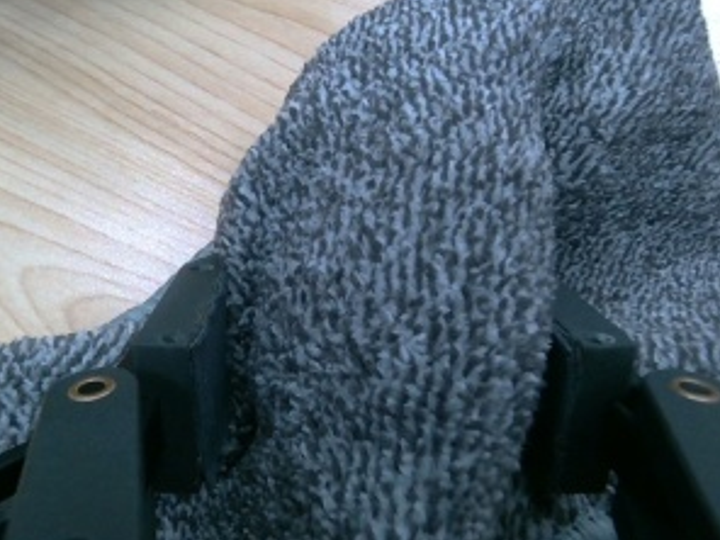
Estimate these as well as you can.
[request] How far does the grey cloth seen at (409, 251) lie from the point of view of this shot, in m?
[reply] roughly 0.070 m
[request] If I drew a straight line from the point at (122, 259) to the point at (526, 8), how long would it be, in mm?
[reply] roughly 99 mm
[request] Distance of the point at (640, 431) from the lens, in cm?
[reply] roughly 6.6 cm
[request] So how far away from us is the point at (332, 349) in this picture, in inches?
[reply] roughly 2.7 in
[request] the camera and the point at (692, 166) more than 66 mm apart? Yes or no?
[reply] yes
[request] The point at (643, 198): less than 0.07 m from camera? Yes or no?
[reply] no
